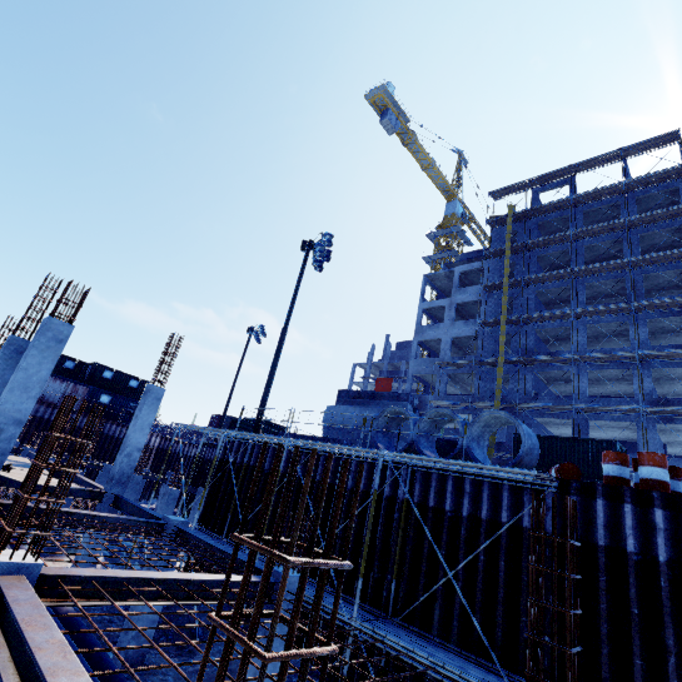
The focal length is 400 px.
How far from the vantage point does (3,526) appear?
5189 millimetres

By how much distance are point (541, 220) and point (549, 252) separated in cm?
412

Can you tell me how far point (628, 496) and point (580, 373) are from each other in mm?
27267

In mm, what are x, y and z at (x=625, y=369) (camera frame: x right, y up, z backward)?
(21363, -2090, -31019)

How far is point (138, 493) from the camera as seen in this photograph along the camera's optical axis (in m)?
34.3

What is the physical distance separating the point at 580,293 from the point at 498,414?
95.4 ft

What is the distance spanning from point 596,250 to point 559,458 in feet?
71.1

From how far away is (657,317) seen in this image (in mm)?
30884

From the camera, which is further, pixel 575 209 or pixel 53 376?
pixel 575 209

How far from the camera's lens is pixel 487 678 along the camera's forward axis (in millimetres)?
8358

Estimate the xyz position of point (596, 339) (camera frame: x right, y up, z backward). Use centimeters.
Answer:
(2299, 20, -3693)

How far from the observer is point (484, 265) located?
42.7 m

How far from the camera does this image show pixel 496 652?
30.5ft

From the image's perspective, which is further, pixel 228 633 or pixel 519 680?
pixel 519 680

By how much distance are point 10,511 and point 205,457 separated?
1183 inches

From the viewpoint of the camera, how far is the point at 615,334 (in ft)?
116

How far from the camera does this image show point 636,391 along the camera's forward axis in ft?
98.3

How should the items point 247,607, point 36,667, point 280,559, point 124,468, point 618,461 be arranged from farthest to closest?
point 124,468 > point 247,607 > point 618,461 > point 36,667 > point 280,559

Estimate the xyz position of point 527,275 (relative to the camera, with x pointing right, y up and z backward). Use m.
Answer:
(17.12, 6.07, -37.15)

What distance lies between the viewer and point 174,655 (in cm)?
1222

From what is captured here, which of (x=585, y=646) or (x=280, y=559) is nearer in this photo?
(x=280, y=559)

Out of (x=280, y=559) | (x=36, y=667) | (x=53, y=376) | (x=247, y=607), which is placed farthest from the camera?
(x=53, y=376)

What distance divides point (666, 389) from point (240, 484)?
1389 inches
